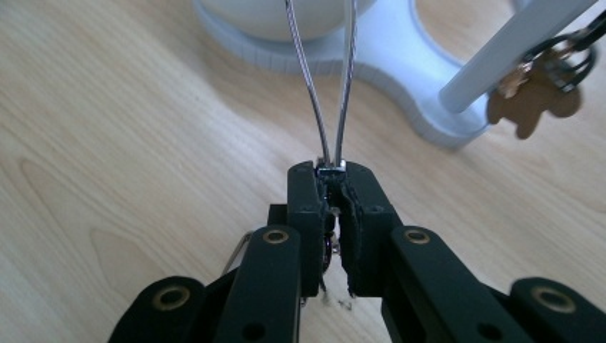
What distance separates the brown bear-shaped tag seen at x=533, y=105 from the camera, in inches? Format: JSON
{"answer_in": 6.3}
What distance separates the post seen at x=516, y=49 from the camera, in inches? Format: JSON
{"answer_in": 5.8}
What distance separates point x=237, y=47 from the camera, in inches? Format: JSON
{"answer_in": 8.0}
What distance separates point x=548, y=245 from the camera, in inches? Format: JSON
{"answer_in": 7.6}
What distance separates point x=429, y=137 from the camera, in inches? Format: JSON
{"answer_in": 8.0}
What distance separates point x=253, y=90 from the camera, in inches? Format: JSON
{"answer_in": 8.0}
